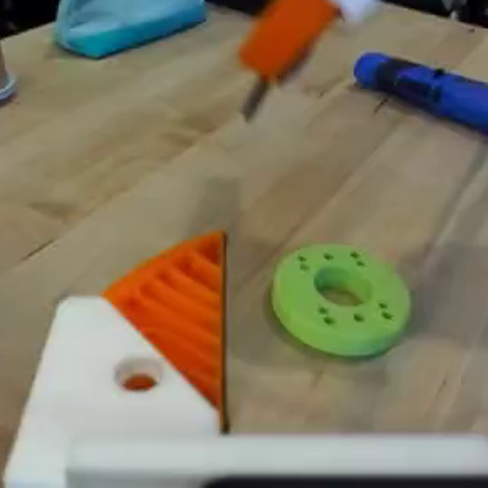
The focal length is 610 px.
Any idea how wide the green disc is?
8.7 centimetres
